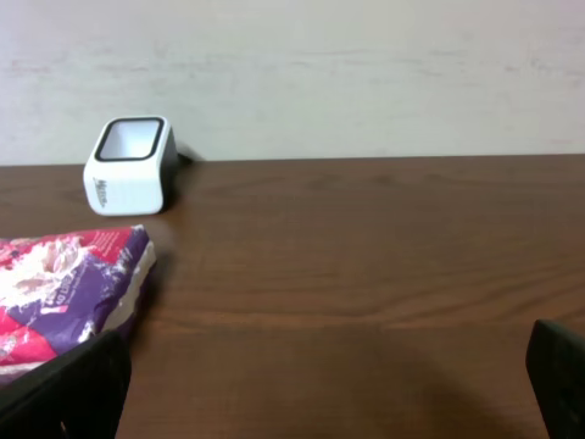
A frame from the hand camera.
- camera range to the spot at (330,357): 11.5 in
- camera range to the spot at (265,17): 20.2 in
- camera range to the spot at (221,96): 22.4 in
